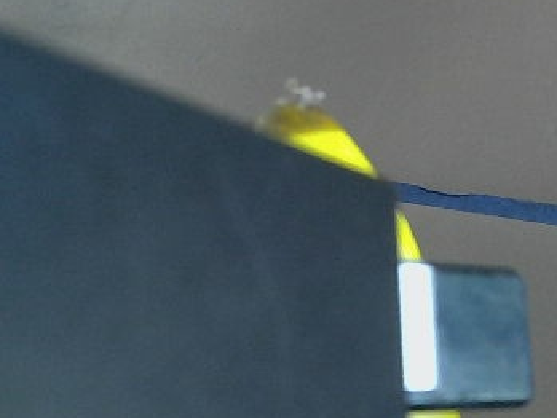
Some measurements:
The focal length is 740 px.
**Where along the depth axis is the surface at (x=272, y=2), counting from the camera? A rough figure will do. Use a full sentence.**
Along the camera's viewing axis, the surface at (x=272, y=2) is 45 cm out.

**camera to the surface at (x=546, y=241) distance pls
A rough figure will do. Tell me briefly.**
The scene depth at the surface at (x=546, y=241) is 35 cm.

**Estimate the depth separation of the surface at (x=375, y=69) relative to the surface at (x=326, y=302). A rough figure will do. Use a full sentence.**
The difference in camera distance, the surface at (x=375, y=69) minus the surface at (x=326, y=302), is 34 cm.

